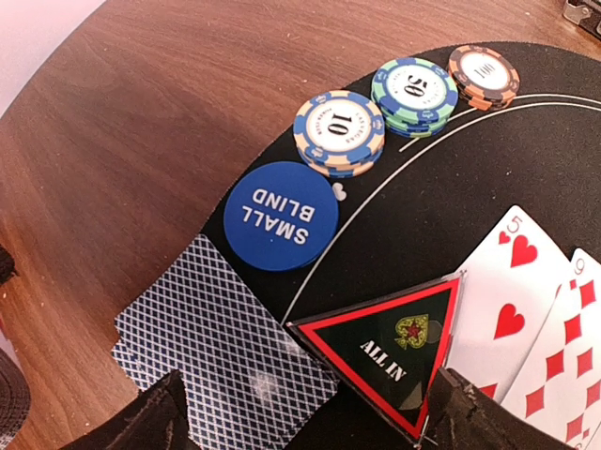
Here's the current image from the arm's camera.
- object width the blue button @ x=280, y=216: 4.8 centimeters
